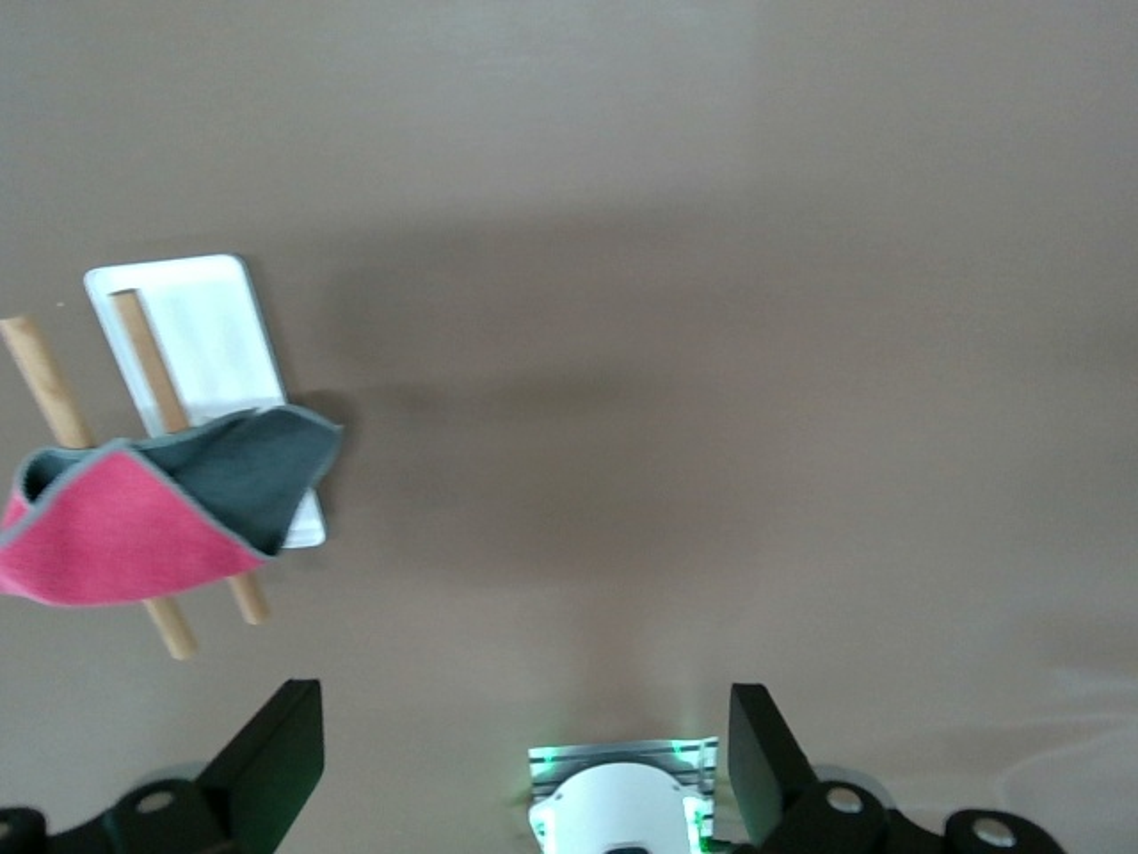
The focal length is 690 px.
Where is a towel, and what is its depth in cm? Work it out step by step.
Pixel: (125, 520)
Edges: (156, 438), (184, 589)
Apparent span = √((184 − 156)² + (589 − 438)²) = 154 px
Real span ≈ 9.5 cm
Distance = focal length × real span / apparent span = 690 × 9.5 / 154 = 42.6 cm
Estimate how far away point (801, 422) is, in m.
0.549
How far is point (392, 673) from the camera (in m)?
0.644
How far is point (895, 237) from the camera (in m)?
0.488
